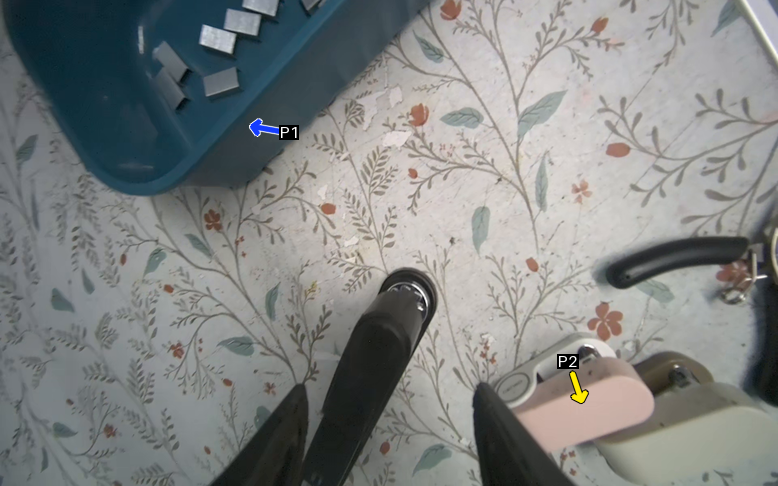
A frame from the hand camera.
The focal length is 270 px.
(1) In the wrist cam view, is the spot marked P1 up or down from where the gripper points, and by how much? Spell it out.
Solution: eight centimetres up
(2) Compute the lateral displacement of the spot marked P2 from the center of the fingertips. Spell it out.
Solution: nine centimetres to the right
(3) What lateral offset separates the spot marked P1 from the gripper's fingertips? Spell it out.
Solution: seven centimetres to the left
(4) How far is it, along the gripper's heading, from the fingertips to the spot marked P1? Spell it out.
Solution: eight centimetres
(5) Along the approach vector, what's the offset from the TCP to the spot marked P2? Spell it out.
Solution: two centimetres
